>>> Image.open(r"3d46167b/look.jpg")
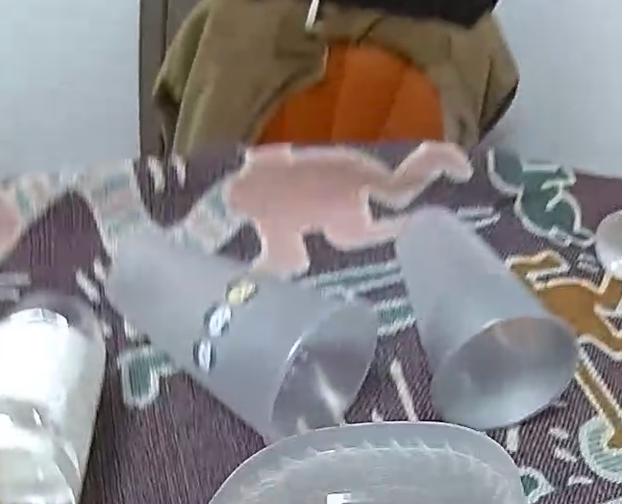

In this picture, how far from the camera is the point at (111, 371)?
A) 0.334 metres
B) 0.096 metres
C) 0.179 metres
A

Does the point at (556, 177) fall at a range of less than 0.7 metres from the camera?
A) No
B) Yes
B

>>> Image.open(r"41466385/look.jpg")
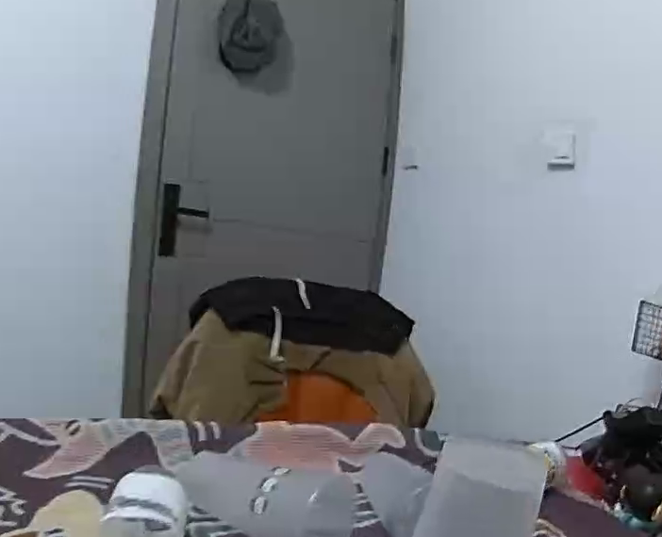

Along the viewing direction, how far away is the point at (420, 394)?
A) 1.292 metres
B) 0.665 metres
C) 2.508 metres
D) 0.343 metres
A

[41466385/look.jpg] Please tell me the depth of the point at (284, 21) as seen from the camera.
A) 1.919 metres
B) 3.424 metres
A

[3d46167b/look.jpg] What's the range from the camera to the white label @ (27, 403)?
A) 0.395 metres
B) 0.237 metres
B

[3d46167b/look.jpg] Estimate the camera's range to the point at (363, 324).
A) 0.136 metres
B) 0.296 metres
B

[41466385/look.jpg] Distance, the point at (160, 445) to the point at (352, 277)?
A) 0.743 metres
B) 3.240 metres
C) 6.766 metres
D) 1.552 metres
D

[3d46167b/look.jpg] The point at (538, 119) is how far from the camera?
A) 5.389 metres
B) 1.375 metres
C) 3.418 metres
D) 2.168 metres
B

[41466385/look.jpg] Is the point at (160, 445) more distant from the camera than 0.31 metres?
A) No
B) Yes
B

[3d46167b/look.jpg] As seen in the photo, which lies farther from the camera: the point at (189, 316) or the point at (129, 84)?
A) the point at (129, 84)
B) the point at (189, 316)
A

